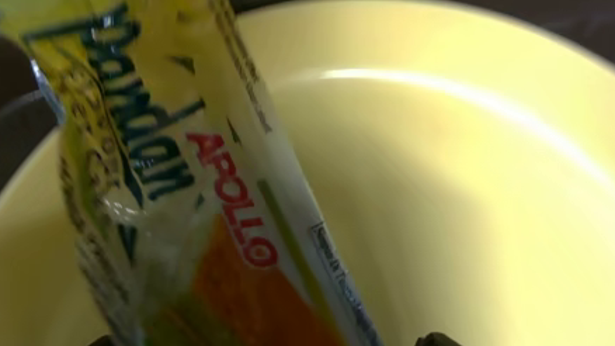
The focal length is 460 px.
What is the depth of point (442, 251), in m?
0.114
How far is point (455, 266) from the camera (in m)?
0.114
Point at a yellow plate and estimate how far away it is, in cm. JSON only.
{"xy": [510, 173], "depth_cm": 11.5}
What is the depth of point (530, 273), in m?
0.114
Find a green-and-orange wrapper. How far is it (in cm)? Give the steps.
Position in the image: (247, 342)
Endpoints: (77, 249), (290, 152)
Size in pixels = √((290 - 77)² + (249 - 152)²) = 234 px
True size ≈ 4.6 cm
Depth = focal length · true size / size in pixels = 460 · 4.6 / 234 = 9.0 cm
